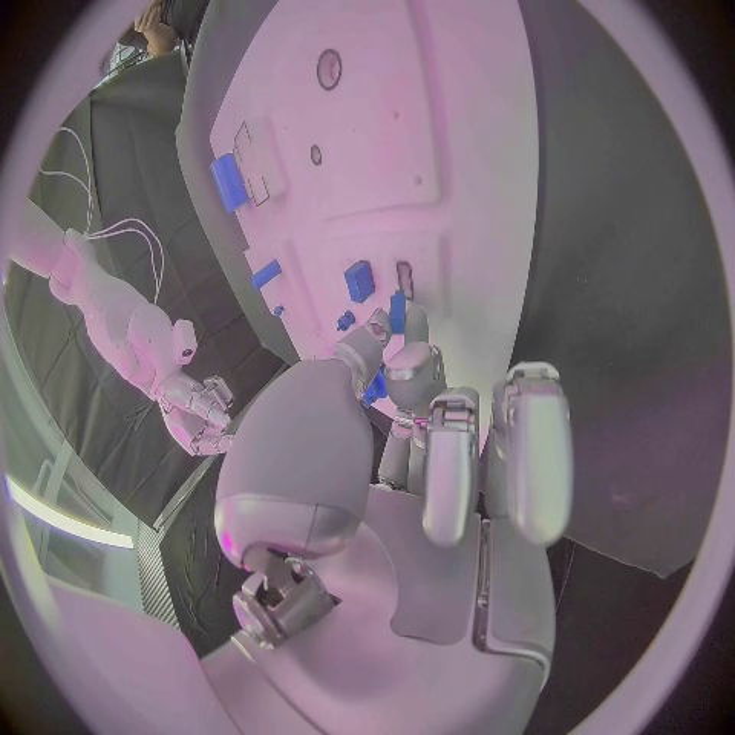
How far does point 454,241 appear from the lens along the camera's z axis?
10.8 cm

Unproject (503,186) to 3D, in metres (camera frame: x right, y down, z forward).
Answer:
(0.065, -0.073, 0.074)

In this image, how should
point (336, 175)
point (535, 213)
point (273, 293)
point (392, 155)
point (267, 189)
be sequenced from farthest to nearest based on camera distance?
point (273, 293)
point (267, 189)
point (336, 175)
point (392, 155)
point (535, 213)

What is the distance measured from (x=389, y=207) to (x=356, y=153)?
36 millimetres

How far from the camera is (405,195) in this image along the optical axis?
0.102 m

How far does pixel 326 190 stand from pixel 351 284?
6.3 cm

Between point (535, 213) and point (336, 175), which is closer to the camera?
point (535, 213)

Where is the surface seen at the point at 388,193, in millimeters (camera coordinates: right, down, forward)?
(10, -87, 108)

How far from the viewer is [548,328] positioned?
0.326ft

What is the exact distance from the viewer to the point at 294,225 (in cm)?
19.1

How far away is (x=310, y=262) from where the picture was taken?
0.694ft

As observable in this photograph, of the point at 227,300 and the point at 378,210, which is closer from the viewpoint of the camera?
the point at 378,210

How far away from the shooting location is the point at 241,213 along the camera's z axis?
0.834 ft

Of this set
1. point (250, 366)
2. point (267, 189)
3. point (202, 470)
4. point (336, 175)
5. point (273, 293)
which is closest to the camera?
point (336, 175)

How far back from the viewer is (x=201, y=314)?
0.870 metres

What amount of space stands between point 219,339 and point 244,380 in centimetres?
30.5

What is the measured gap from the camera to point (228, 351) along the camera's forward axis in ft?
3.566

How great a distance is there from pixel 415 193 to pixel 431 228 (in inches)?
0.82

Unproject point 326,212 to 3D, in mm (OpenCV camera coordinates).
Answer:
(-36, -103, 146)

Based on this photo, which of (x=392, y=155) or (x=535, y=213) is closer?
(x=535, y=213)

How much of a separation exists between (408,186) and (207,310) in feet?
4.016

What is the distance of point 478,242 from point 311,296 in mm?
205

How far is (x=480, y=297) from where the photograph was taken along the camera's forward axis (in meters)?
0.117
